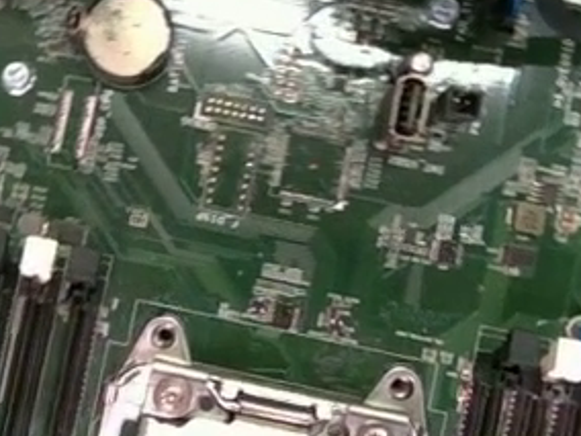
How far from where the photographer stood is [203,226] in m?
0.189

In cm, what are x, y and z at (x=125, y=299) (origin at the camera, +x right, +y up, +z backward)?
(-3.8, -1.9, -18.5)

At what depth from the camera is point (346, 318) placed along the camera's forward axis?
0.191 m

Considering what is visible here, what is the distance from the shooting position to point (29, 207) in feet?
0.606

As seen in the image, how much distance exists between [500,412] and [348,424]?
0.034 metres

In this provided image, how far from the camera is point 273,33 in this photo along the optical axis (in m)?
0.194

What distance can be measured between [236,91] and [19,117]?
51 mm

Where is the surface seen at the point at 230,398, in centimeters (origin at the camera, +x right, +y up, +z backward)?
(-1.4, -4.0, -18.1)

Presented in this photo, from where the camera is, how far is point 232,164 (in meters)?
0.191

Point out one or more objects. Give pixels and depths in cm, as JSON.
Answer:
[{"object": "motherboard", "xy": [342, 175], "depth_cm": 19.4}]

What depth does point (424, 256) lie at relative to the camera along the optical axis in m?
0.194

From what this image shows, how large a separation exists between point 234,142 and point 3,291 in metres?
0.063

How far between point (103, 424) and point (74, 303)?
29 millimetres

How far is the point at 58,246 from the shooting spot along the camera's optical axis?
0.169m

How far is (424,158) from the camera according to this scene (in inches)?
7.72
